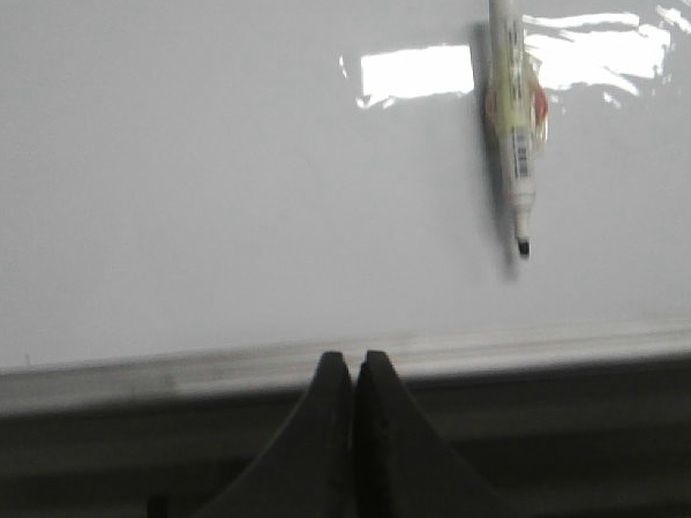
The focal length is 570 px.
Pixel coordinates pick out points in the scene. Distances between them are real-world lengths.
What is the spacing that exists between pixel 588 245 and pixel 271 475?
241 mm

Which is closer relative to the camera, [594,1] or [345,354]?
[345,354]

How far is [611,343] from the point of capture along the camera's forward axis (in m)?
0.265

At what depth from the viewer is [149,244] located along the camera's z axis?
0.280m

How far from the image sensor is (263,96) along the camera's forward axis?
0.293 m

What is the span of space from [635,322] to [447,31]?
17.3 centimetres

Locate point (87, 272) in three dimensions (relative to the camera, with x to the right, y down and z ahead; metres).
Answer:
(-0.124, 0.006, 0.278)

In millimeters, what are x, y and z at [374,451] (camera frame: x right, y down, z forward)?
(4, 27, 82)

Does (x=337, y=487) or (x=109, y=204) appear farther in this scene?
(x=109, y=204)

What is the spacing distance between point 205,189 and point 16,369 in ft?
0.392

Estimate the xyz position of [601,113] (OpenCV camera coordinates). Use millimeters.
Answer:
(130, -74, 286)

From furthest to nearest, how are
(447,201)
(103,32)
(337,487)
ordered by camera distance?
(103,32) → (447,201) → (337,487)

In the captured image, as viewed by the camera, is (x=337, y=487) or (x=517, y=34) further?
(x=517, y=34)

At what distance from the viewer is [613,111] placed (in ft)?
0.938

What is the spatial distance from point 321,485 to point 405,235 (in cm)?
21.3

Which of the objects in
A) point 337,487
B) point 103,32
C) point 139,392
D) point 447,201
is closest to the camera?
point 337,487

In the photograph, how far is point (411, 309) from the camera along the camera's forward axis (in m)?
0.271

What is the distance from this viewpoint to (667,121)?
11.19 inches

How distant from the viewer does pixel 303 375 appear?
0.263 metres

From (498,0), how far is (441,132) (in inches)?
2.69

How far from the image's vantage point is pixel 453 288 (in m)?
0.273

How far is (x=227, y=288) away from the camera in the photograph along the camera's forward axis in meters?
0.276
